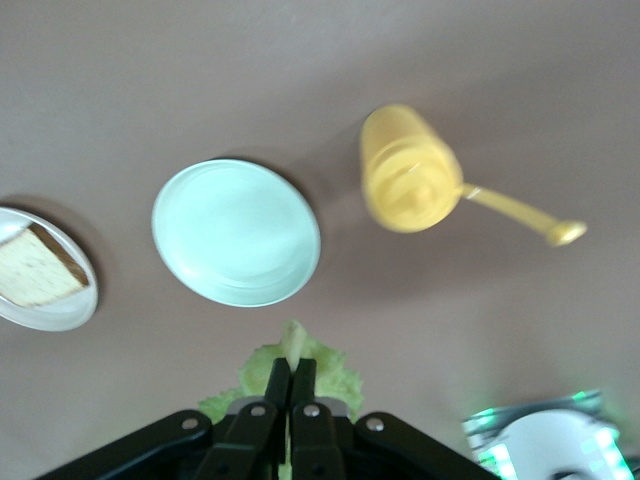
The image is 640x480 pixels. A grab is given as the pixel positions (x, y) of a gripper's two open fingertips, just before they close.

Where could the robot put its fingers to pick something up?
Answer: [[481, 204], [554, 216]]

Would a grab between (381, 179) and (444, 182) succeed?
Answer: No

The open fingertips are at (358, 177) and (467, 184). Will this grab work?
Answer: Yes

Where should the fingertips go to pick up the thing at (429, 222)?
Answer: [[354, 195], [466, 158]]

